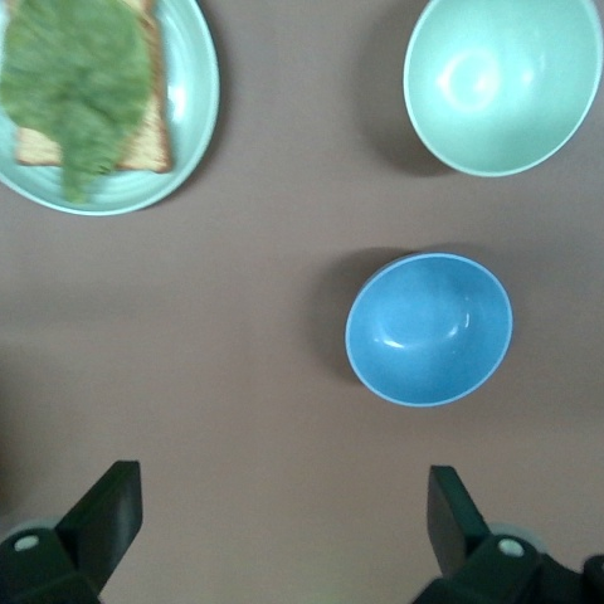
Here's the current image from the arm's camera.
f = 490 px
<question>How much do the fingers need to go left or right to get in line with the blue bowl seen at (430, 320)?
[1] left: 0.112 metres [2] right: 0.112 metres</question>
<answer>2</answer>
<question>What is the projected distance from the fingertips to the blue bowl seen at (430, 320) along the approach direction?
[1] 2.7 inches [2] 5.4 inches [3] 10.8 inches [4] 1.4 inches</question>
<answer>3</answer>
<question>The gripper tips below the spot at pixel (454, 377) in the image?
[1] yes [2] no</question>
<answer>1</answer>
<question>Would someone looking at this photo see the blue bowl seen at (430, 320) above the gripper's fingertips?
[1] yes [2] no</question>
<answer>1</answer>
